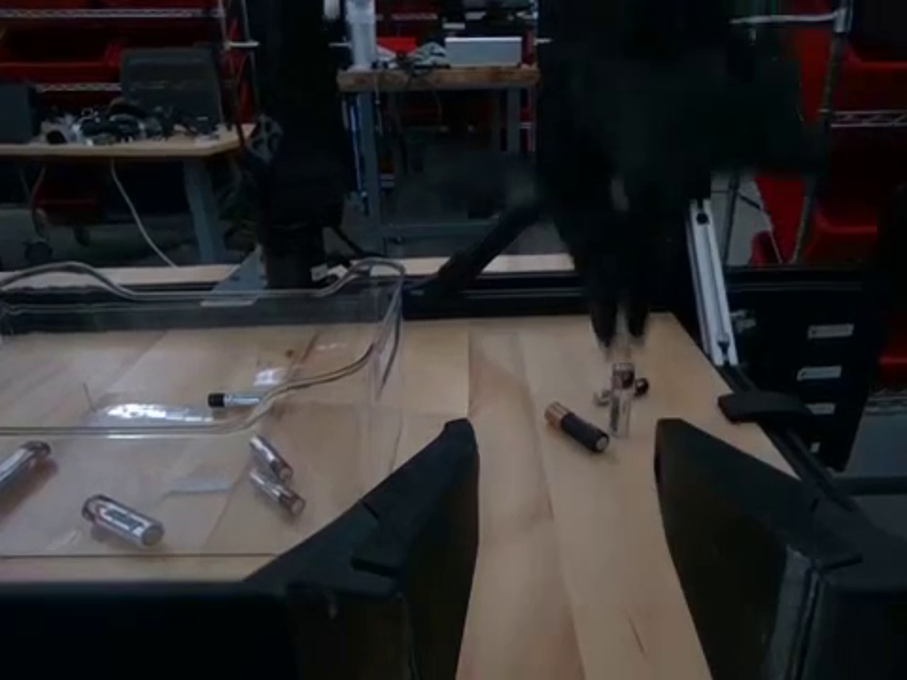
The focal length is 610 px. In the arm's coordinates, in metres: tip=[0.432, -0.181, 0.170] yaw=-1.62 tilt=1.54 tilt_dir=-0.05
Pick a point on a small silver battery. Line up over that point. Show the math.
Small silver battery: pixel (622, 393)
Going straight down, the gripper lands: below the image
Gap right in the image ≈ 0.070 m
Gap up in the image ≈ 0.266 m
Image right, in the arm's axes = (cos(yaw), sin(yaw)) = (cos(-1.62), sin(-1.62)) = (-0.049, -0.999)
Image up, in the arm's axes = (-sin(yaw), cos(yaw)) = (0.999, -0.049)
Move = gap right × image right + gap up × image up = 0.070 × (-0.049, -0.999) + 0.266 × (0.999, -0.049) = (0.262, -0.083) m
New position = tip + move = (0.432, -0.181) + (0.262, -0.083) = (0.694, -0.264) m
Length of the move = √(0.262² + (-0.083)²) = 0.275 m
Already lined up (within 0.02 m)? 0.275 ≥ 0.02, so no
